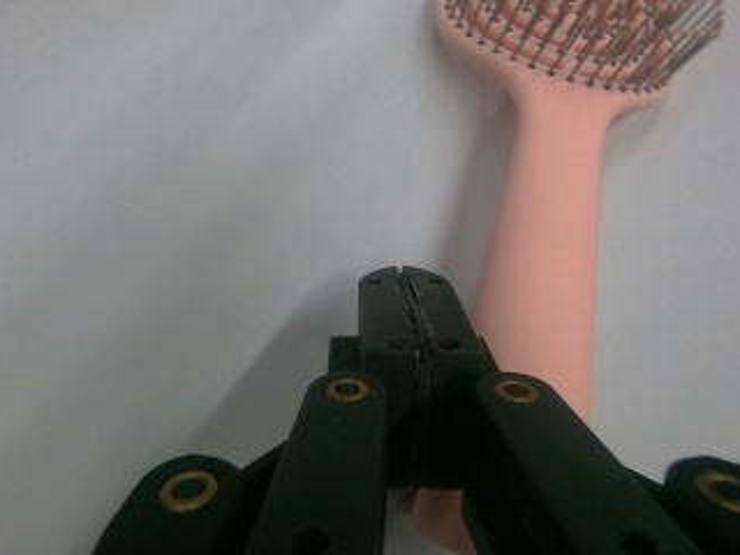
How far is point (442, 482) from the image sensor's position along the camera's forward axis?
77 mm

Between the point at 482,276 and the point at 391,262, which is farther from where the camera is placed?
the point at 391,262

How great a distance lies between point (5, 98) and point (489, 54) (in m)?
0.125

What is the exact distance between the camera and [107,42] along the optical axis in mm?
137

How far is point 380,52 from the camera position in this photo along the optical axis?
0.147 m

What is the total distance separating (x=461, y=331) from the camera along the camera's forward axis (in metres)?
0.081

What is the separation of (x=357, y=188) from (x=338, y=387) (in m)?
0.071

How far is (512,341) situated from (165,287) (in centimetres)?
7.9

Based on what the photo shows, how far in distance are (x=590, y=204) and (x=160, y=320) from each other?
9.8 centimetres

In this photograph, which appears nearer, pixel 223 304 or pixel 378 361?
pixel 378 361

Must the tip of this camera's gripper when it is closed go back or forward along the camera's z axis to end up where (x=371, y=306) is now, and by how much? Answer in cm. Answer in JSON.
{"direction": "back", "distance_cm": 2.6}

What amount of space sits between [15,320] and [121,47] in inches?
3.12

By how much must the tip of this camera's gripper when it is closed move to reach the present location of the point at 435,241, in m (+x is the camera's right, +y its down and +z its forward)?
(0.010, -0.017, 0.016)

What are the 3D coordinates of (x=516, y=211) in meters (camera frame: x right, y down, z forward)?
(0.030, -0.013, 0.103)

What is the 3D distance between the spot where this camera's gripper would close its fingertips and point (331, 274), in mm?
20

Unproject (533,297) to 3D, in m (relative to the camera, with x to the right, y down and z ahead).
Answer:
(0.031, 0.004, 0.096)

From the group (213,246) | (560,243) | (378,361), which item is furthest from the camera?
(213,246)

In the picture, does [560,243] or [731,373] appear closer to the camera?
[560,243]

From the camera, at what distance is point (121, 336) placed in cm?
11.3

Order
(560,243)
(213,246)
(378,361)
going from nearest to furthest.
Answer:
(378,361) < (560,243) < (213,246)

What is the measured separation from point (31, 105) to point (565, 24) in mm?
140

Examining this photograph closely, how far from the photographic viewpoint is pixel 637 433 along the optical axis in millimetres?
119

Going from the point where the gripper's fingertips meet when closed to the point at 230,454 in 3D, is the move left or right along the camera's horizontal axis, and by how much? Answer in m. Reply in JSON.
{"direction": "left", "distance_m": 0.037}

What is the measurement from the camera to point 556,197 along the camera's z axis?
0.103m

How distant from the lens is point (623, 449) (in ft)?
0.386

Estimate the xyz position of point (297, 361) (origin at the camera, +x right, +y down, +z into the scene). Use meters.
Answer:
(-0.017, 0.019, 0.115)

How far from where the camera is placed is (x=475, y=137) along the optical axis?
141mm
